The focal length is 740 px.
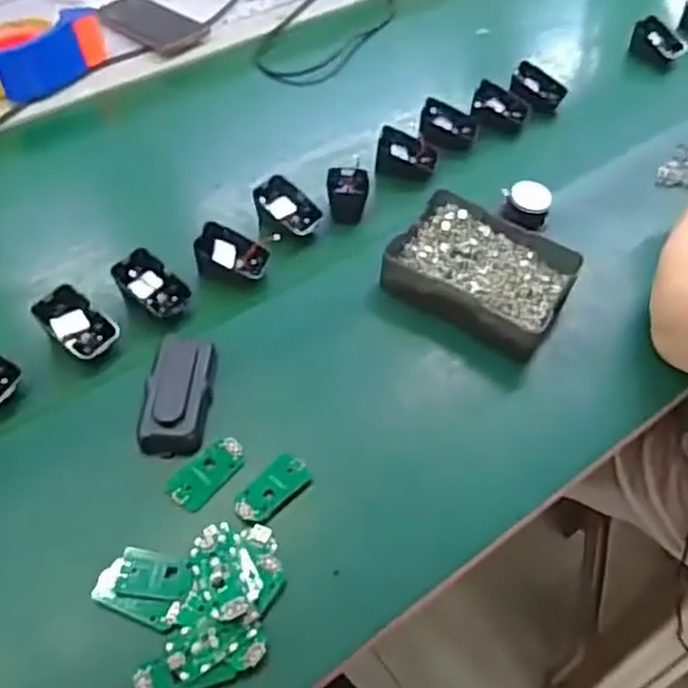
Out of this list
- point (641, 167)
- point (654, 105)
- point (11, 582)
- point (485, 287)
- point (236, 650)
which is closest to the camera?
point (236, 650)

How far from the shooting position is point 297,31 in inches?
39.00

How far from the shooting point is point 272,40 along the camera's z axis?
98.1 centimetres

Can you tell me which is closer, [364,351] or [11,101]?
[364,351]

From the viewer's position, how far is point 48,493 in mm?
603

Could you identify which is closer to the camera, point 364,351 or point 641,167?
point 364,351

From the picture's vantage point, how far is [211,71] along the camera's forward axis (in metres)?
0.959

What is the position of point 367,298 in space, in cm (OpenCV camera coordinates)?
(2.3, -4.4, 71.6)

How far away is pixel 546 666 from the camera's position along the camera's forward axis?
1.193 meters

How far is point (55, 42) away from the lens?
86.2 centimetres

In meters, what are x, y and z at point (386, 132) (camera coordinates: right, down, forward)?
(0.047, -0.236, 0.821)

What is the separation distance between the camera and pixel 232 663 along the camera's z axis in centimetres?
48.7

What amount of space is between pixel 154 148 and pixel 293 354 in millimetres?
410

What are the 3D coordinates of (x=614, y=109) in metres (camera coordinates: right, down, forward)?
(0.335, -0.290, 0.910)

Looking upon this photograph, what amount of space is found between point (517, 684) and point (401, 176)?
0.854 meters

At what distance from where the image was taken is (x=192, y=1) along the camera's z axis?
102.9 centimetres

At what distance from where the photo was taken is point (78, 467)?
2.031 ft

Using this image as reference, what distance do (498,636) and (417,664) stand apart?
14.6 cm

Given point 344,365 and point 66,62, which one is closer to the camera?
point 344,365

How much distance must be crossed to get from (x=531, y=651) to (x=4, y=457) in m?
0.939

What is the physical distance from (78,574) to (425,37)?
89.4 cm

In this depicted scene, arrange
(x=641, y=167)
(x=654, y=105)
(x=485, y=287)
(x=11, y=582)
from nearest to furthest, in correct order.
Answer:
(x=11, y=582) → (x=485, y=287) → (x=641, y=167) → (x=654, y=105)

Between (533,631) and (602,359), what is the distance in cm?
70.2
